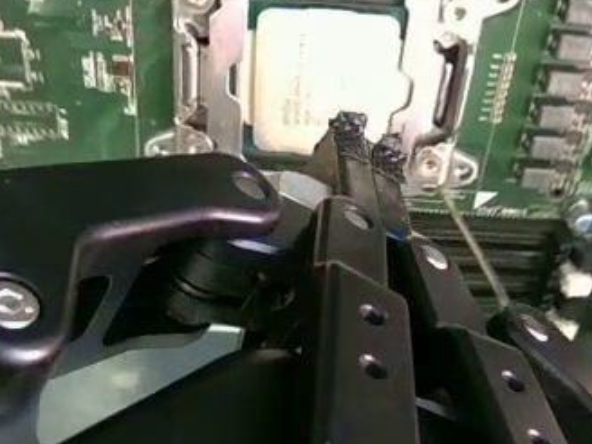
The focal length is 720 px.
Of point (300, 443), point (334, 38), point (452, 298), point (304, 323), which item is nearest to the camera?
point (300, 443)

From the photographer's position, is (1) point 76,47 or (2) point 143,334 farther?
(1) point 76,47

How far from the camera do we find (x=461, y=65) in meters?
0.20

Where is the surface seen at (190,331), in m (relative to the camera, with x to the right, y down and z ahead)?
(-0.016, 0.017, 0.109)

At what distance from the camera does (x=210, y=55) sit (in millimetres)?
196

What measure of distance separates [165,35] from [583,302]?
0.509ft

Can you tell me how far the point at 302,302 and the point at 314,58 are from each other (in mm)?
109

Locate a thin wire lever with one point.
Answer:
(473,244)

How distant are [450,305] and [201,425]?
51mm

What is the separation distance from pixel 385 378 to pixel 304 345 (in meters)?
0.01

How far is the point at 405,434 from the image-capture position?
0.243 feet

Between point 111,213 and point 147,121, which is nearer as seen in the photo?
point 111,213

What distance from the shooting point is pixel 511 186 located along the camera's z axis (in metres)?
0.23

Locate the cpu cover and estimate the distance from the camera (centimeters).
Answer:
(197, 56), 19.7 centimeters

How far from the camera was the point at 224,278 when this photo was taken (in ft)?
0.36

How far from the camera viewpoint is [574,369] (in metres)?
0.11

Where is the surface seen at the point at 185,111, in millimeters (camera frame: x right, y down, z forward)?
(-32, -32, 206)

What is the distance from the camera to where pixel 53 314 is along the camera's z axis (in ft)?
0.24

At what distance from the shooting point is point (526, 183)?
0.22 metres
